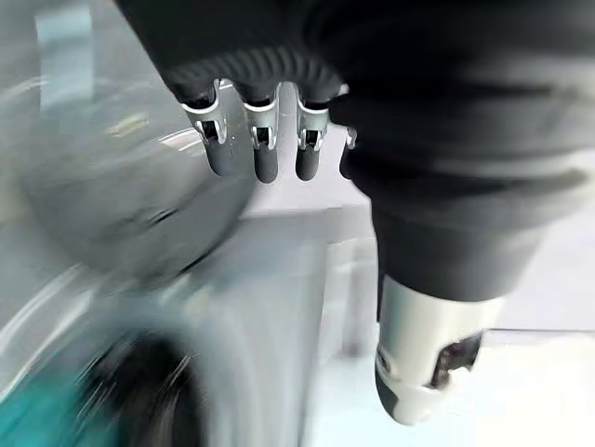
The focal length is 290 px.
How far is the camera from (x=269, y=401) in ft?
0.965

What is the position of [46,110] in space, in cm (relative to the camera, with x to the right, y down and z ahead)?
(-27.6, -13.9, 31.5)

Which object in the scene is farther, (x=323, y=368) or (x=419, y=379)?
(x=323, y=368)

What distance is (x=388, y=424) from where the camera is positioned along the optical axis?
0.265 m

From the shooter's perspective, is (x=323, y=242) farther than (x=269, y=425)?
Yes

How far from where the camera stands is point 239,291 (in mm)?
360

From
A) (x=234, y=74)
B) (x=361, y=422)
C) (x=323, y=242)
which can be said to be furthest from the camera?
(x=323, y=242)

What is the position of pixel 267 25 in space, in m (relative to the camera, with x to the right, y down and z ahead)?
(-0.008, -0.046, 0.063)

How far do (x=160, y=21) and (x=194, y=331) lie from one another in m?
0.336

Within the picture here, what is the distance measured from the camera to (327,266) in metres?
0.348

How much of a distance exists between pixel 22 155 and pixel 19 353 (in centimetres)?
26.5

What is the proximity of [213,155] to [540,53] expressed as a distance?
0.182m

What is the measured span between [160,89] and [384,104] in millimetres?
317

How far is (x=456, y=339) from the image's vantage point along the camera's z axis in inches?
2.92

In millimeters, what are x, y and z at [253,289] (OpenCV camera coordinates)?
(-61, 61, 358)

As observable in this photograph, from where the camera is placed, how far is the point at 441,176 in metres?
0.061

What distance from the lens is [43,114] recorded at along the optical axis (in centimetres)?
31.5

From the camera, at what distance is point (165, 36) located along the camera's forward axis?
78 millimetres

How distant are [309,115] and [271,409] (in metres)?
0.275

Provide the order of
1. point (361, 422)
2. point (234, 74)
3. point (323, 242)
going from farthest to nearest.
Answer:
point (323, 242)
point (361, 422)
point (234, 74)

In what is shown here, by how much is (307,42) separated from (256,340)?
311 mm

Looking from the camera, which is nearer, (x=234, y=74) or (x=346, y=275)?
(x=234, y=74)

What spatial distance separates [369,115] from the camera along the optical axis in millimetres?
64
